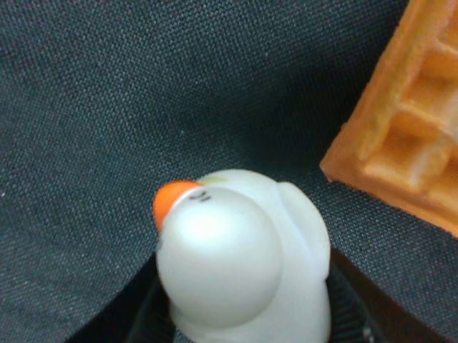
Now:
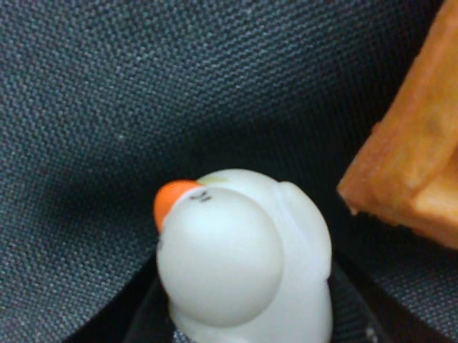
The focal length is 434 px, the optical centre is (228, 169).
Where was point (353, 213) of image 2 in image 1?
[329, 181]
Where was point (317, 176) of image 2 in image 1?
[308, 162]
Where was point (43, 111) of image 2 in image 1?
[132, 114]
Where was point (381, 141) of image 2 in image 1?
[346, 134]
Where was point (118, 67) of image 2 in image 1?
[181, 87]
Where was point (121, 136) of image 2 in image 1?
[180, 131]
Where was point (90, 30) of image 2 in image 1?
[165, 64]
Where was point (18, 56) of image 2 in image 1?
[119, 78]
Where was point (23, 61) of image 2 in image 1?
[122, 82]
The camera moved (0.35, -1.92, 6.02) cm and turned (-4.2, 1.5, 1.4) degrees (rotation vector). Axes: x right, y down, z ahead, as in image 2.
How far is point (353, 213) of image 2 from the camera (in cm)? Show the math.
Match in image 1: (329, 181)
Lens distortion: small
Without the rotation = (329, 181) rotated by (4.2, -1.5, -1.4) degrees = (317, 147)
Disparity in y = 147 − 213 = -66 px
Pixels from centre = 147 − 169 = -22 px
Depth = (focal length × move down − pixels from centre × move ahead) / disparity = (434 × (-1.92) − (-22) × 6.02) / (-66) = (-833.28 − (-132.44)) / (-66) = -700.84 / (-66) = 10.6 cm
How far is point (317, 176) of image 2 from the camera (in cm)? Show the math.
Match in image 1: (308, 162)
Lens distortion: small
Without the rotation = (308, 162) rotated by (4.2, -1.5, -1.4) degrees = (296, 128)
Disparity in y = 128 − 176 = -48 px
Pixels from centre = 128 − 169 = -41 px
Depth = (focal length × move down − pixels from centre × move ahead) / disparity = (434 × (-1.92) − (-41) × 6.02) / (-48) = (-833.28 − (-246.82)) / (-48) = -586.46 / (-48) = 12.2 cm
